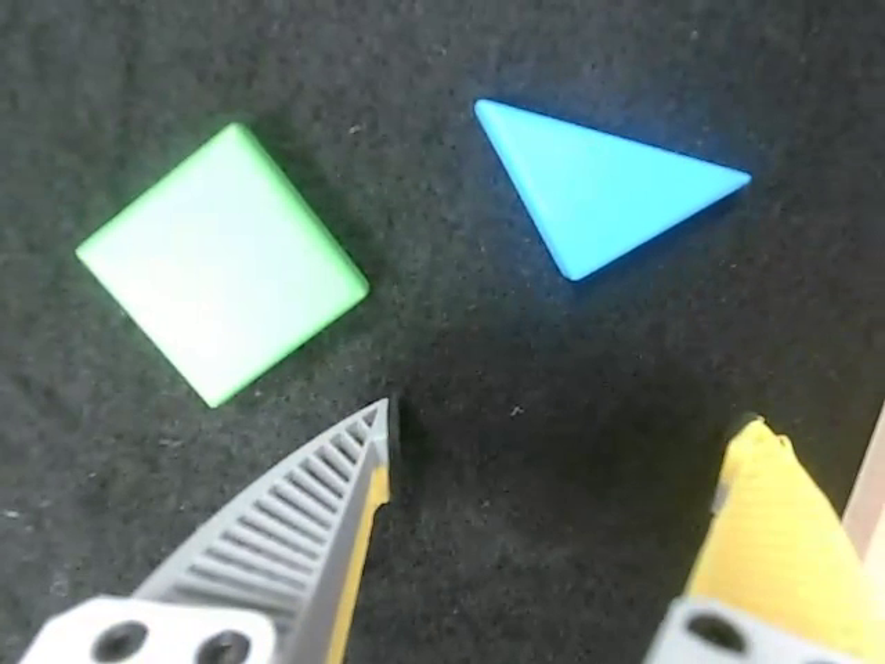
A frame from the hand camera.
Before the grasp: does the green square fit within a 1.6 cm grip aperture?
No.
How far is the light blue triangle from me, looking through this camera? No need to be exact.
Approx. 11 cm.
What's the distance from my viewpoint to the green square? No need to be exact.
Approx. 11 cm.
